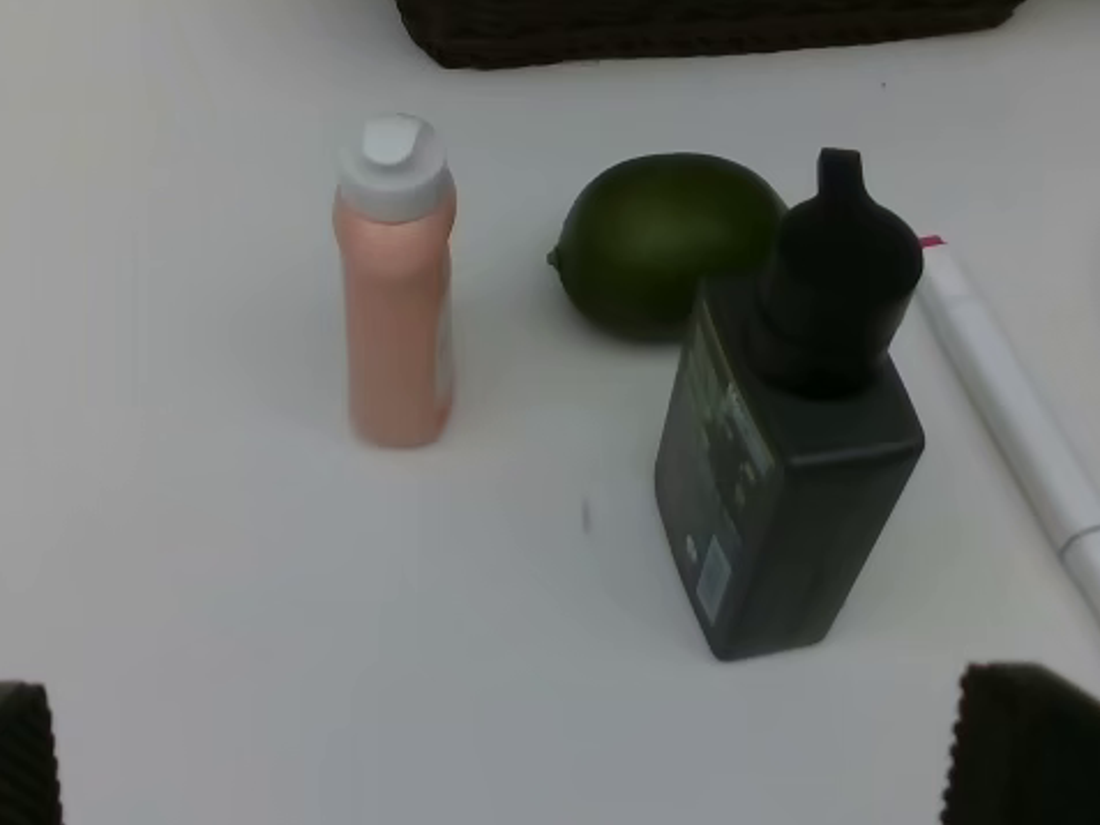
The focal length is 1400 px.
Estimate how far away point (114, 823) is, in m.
0.365
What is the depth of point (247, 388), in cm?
45.1
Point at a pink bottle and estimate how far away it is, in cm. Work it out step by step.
Pixel: (397, 312)
Edge pixels: (344, 282), (448, 282)
Size in pixels = 448 - 344 = 104 px
Physical size: about 2.8 cm
Distance = focal length * physical size / size in pixels = 1400 * 2.8 / 104 = 37.7 cm
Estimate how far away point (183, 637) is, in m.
0.397
